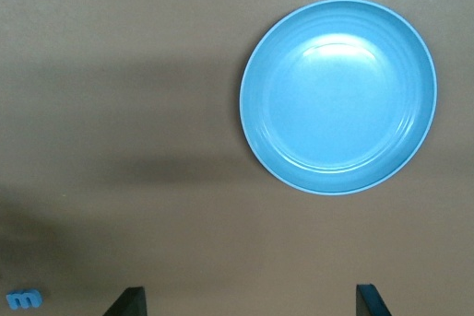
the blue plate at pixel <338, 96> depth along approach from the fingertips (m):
0.220
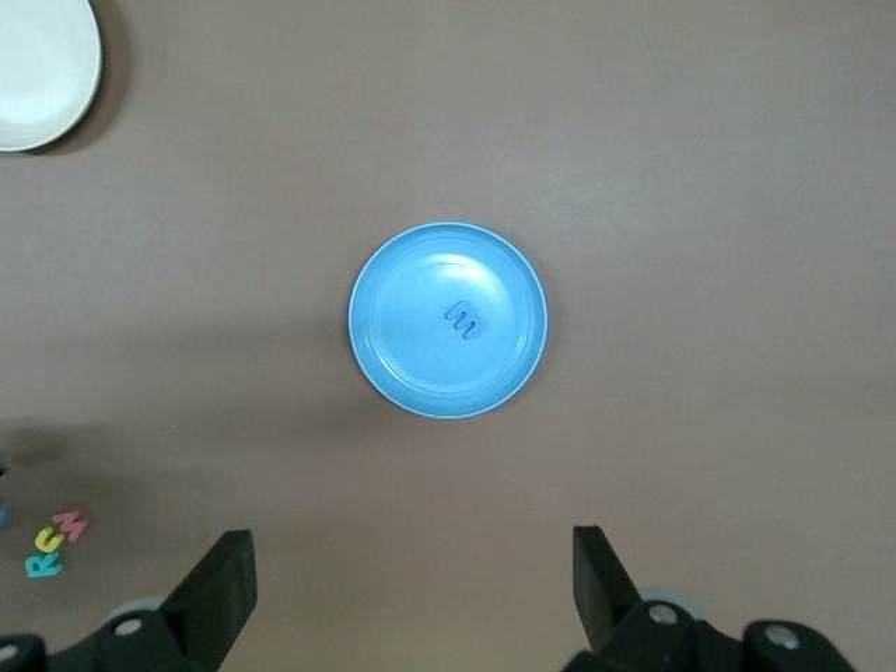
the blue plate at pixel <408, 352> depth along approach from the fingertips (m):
0.402
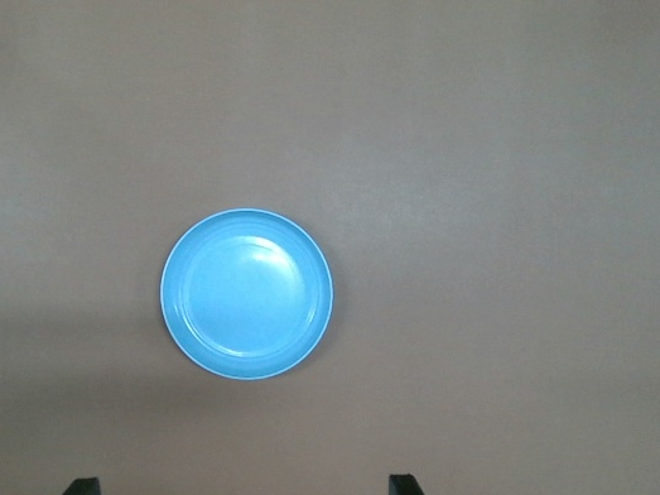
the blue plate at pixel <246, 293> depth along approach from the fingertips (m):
0.422
